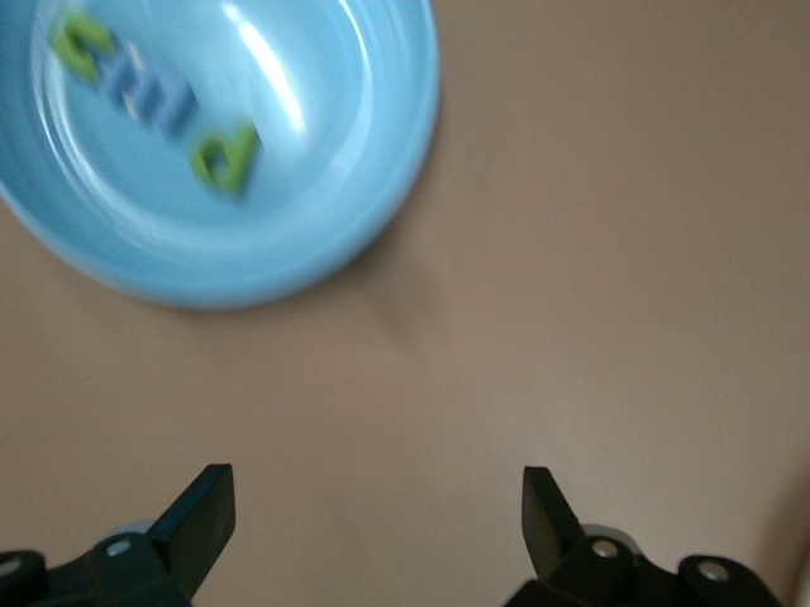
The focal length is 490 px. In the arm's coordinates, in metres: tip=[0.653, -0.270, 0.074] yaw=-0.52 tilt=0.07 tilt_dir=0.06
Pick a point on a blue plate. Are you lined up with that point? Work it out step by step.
Blue plate: pixel (333, 79)
Where the gripper would land: (379, 426)
Gap right in the picture ≈ -0.017 m
Gap up in the picture ≈ 0.166 m
Picture right, in the arm's axes = (cos(yaw), sin(yaw)) = (cos(-0.52), sin(-0.52)) = (0.868, -0.497)
Picture up, in the arm's axes = (-sin(yaw), cos(yaw)) = (0.497, 0.868)
Move = gap right · picture right + gap up · picture up = -0.017 · (0.868, -0.497) + 0.166 · (0.497, 0.868) = (0.068, 0.153) m
New position = tip + move = (0.653, -0.270) + (0.068, 0.153) = (0.721, -0.117) m
Distance to move = √(0.068² + 0.153²) = 0.167 m
Lined up (within 0.02 m)? 0.167 ≥ 0.02, so no
